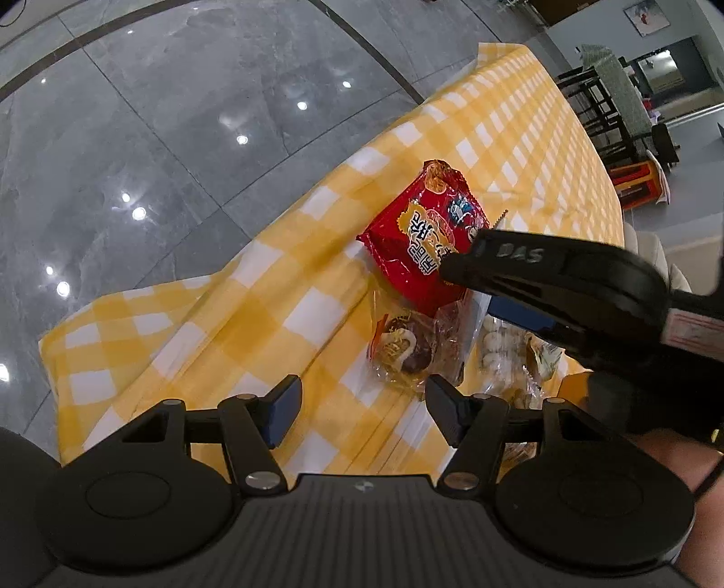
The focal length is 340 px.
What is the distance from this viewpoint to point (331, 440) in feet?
0.59

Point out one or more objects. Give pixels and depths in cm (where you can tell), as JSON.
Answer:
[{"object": "clear-wrapped chocolate pastry", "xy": [403, 346]}, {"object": "grey tiled floor", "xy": [150, 149], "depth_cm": 49.3}]

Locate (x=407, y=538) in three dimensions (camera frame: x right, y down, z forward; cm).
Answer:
(0.7, 3.9, 4.5)

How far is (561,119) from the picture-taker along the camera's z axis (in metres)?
0.60

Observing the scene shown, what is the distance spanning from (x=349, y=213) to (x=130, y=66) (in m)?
0.72

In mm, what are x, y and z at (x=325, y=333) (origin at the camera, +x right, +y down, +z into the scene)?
(-21, 18, 189)

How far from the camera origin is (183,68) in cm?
53.5

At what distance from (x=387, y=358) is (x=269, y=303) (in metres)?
0.07

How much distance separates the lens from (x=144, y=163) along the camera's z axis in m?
0.49

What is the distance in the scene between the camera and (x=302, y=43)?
73.0 cm

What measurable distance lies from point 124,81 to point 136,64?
61 mm

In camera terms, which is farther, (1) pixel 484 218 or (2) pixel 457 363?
(1) pixel 484 218

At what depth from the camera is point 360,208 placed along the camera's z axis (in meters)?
0.22

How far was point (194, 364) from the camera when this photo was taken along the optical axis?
0.15 metres

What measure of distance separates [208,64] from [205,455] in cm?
80.6

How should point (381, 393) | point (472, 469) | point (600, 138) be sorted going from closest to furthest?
point (472, 469) < point (381, 393) < point (600, 138)

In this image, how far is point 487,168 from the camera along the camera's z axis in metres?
0.33

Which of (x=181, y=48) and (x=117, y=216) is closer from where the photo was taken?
(x=117, y=216)
